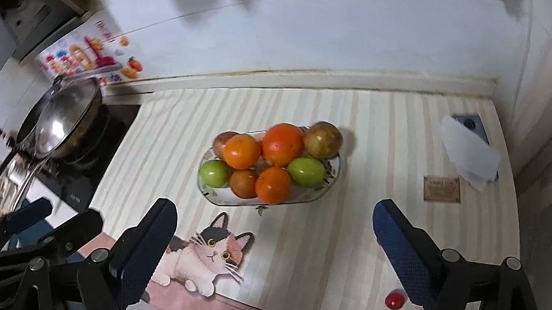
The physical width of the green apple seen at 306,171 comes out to 6 cm.
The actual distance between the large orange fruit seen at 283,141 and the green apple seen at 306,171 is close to 6 cm.
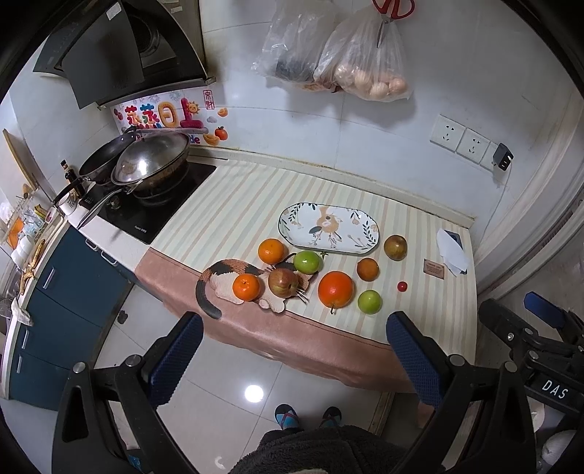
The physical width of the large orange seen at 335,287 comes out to 8 cm.
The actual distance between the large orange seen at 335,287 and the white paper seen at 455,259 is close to 40 cm.
